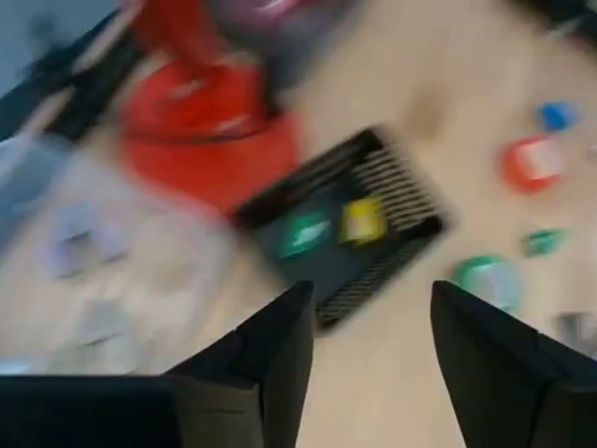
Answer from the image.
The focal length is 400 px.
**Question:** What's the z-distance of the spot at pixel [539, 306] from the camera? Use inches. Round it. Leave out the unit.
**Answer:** 16

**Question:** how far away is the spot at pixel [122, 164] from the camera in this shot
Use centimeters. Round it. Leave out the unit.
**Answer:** 31

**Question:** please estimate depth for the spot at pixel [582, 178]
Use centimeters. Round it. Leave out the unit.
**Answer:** 47

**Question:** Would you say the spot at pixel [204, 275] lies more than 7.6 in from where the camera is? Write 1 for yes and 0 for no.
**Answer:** 1

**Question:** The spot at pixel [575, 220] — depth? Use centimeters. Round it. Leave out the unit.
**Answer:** 45

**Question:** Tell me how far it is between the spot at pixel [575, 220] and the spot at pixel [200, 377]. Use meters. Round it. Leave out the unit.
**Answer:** 0.52

